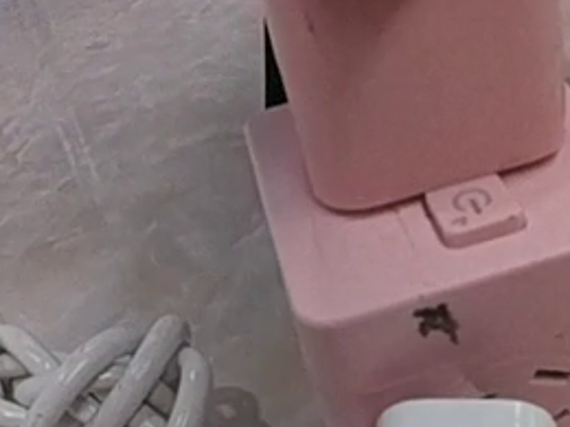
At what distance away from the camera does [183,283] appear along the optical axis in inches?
10.49

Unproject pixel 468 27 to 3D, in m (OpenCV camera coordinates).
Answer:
(0.023, -0.025, 0.099)

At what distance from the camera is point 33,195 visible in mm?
352

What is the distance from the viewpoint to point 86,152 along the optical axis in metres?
0.373

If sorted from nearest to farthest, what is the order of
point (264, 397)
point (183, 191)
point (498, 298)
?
point (498, 298) < point (264, 397) < point (183, 191)

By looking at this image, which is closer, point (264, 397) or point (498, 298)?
point (498, 298)

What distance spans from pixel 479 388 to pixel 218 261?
6.74 inches

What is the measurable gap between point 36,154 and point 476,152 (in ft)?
1.056

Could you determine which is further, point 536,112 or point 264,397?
point 264,397

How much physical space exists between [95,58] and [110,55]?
0.043ft

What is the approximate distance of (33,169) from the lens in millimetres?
376

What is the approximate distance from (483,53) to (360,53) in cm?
1.7

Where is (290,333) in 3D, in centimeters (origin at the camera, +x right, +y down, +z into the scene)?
(0.1, 3.6, 23.2)

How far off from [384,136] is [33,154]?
319mm

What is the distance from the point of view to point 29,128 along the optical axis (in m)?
0.420

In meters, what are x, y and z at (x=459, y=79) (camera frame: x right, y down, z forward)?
(0.023, -0.018, 0.103)

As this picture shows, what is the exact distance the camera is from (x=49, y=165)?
374mm

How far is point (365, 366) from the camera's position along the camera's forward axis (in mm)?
105

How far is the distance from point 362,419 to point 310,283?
0.023 meters

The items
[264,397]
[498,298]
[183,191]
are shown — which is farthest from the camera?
[183,191]

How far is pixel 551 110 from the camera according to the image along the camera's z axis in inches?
4.21

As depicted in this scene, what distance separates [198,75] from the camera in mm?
419
